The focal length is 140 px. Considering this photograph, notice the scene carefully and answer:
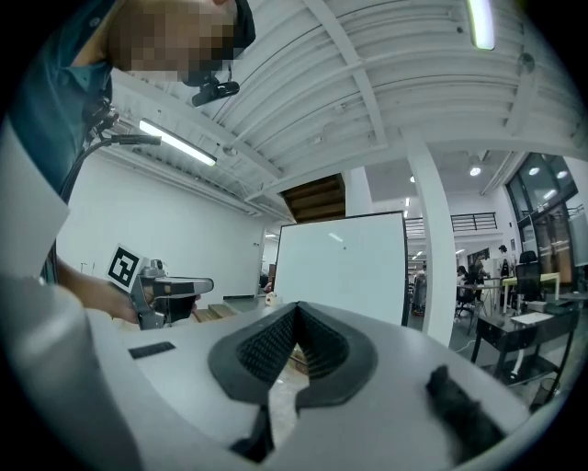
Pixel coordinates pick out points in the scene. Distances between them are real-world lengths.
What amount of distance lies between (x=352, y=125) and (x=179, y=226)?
3337 millimetres

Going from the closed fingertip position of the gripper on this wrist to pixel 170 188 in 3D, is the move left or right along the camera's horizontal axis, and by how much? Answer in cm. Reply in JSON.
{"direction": "left", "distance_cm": 243.1}

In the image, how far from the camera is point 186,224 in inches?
91.21

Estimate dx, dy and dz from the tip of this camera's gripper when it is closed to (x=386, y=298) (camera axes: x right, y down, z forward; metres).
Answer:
(0.304, 0.153, 0.278)

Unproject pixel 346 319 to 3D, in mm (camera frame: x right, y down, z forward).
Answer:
(31, 51, 74)

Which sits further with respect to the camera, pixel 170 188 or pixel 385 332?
pixel 170 188

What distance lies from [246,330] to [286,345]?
1.55 inches

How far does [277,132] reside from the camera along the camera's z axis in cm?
173.4

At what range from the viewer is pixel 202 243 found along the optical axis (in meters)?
2.54

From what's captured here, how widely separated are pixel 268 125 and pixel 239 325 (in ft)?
7.43

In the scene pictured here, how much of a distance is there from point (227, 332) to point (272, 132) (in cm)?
231.2

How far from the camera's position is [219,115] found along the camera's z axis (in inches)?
55.83

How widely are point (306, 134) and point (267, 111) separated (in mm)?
618

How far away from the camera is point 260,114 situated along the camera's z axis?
4.815ft

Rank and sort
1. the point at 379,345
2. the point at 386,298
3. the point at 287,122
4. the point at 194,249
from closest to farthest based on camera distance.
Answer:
1. the point at 379,345
2. the point at 386,298
3. the point at 287,122
4. the point at 194,249

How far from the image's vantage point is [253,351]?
5.7 cm

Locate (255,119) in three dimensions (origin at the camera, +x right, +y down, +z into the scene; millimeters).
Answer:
(-543, -1596, 1532)

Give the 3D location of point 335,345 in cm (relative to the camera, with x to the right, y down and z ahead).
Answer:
(2.1, 5.9, 6.1)

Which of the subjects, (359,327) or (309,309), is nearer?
(359,327)

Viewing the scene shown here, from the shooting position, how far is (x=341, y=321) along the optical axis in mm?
72

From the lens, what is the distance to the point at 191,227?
2391 millimetres

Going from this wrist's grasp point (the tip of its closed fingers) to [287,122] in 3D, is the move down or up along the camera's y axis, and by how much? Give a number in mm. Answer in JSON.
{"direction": "up", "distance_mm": 1589}

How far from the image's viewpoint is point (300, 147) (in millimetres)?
1961

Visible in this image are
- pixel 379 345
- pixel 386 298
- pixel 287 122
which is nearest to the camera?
pixel 379 345

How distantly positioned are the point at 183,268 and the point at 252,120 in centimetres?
280.2

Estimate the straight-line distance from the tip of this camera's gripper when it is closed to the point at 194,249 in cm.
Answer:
306.4

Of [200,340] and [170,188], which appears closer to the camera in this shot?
[200,340]
